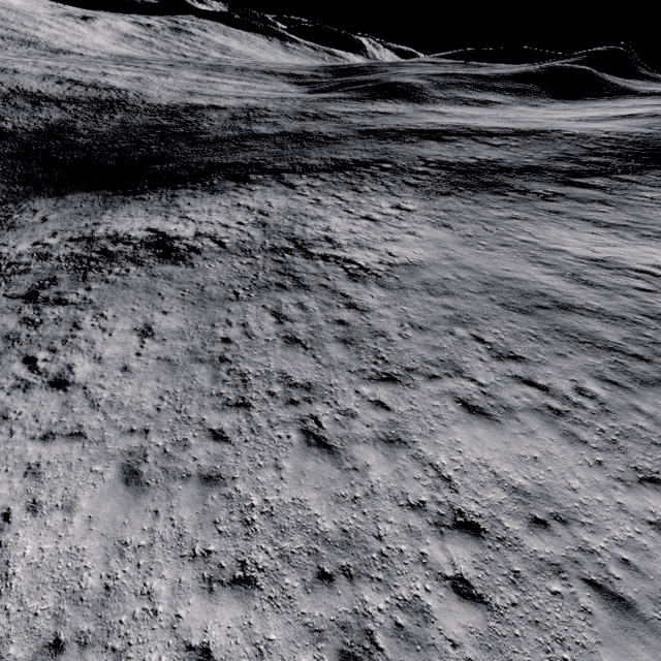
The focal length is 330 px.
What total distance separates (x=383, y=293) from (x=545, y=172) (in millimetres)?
23963

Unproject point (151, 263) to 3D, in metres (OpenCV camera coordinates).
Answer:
(-9.68, -3.60, 17.86)

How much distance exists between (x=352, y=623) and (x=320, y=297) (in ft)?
34.1

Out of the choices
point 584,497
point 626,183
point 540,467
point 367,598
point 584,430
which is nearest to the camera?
point 367,598

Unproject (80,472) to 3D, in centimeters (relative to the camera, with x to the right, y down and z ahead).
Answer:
(-566, 321, 747)

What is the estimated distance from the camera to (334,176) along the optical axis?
101ft

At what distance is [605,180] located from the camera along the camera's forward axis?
84.0ft

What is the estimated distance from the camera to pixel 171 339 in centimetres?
1180

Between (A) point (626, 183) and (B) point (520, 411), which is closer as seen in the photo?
(B) point (520, 411)

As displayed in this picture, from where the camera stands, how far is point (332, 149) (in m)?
39.3

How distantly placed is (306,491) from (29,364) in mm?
10663

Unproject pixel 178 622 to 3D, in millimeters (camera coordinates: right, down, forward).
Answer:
(-2389, 4576, 5184)

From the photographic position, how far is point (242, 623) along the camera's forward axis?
5.15 meters

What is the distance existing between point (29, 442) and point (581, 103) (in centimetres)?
10952

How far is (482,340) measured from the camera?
10.9m

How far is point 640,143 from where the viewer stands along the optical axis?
32781 millimetres

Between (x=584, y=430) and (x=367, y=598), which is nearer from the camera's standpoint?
(x=367, y=598)

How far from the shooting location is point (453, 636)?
4961mm

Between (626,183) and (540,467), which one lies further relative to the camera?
(626,183)

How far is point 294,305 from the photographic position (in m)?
13.3

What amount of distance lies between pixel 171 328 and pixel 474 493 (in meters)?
11.0

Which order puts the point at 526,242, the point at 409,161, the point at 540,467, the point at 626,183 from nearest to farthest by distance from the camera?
the point at 540,467 → the point at 526,242 → the point at 626,183 → the point at 409,161

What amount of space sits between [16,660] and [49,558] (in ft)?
4.69
